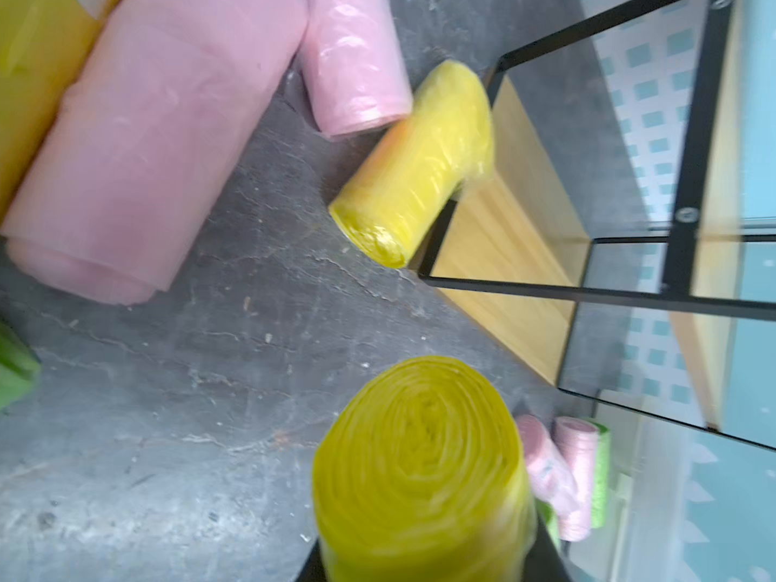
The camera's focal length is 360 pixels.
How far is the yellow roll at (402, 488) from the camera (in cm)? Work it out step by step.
Real span ≈ 4.0 cm
Opposite edges: (312, 488), (530, 488)
Apparent span = 530 - 312 = 218 px
Depth = focal length × real span / apparent span = 360 × 4.0 / 218 = 6.6 cm
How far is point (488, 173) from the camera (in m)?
0.265
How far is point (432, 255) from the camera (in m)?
0.275
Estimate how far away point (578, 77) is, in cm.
47.2
